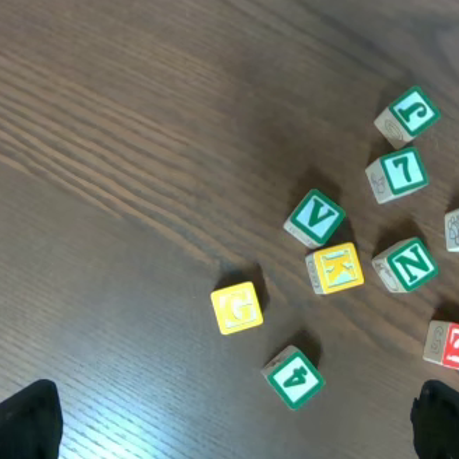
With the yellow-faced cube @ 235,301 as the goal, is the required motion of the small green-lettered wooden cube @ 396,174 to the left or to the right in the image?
left
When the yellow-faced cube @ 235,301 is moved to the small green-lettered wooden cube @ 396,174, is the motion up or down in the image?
up
